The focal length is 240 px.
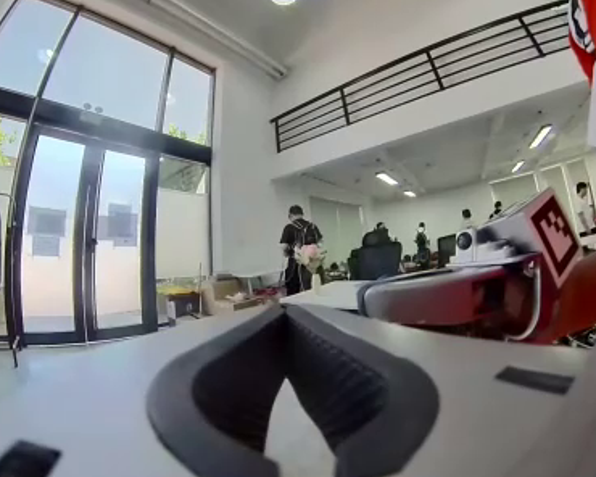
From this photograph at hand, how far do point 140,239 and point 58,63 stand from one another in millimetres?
2246

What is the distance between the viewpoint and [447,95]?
2317mm

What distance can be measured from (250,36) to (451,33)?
319.9cm

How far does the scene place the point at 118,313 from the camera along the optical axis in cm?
222.3

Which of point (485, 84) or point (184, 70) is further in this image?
point (184, 70)

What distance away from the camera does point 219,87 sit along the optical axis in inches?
120.42

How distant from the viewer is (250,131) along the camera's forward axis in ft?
11.59

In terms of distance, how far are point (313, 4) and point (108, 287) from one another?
5026mm

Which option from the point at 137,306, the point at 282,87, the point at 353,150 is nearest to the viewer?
the point at 137,306

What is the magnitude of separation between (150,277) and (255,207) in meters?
1.78

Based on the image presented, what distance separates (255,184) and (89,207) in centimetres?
228.4

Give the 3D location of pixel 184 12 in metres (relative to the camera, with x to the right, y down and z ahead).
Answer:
(-1.499, -2.997, 2.160)

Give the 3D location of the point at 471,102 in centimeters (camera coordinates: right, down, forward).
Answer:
(199.1, -140.9, 216.9)

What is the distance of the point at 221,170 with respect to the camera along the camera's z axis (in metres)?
3.09

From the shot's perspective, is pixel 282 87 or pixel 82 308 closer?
pixel 82 308

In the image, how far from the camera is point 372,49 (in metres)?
2.84

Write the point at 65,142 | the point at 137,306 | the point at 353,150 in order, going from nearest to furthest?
the point at 65,142
the point at 137,306
the point at 353,150

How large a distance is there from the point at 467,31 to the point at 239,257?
167.32 inches

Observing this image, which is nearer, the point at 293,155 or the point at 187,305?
the point at 187,305

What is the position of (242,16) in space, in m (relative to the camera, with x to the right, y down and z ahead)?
(-0.895, -3.778, 3.031)

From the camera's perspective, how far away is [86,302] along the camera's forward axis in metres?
1.96

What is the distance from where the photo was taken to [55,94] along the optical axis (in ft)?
4.96

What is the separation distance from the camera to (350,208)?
6318mm
